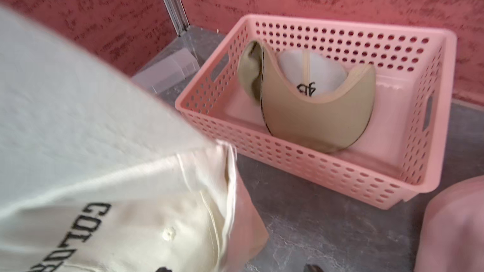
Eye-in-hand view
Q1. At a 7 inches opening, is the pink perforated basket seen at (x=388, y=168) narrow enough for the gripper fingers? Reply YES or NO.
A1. NO

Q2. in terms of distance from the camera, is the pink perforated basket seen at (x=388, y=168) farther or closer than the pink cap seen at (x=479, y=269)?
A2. farther

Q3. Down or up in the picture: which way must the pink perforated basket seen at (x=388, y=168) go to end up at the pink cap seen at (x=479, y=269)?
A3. down

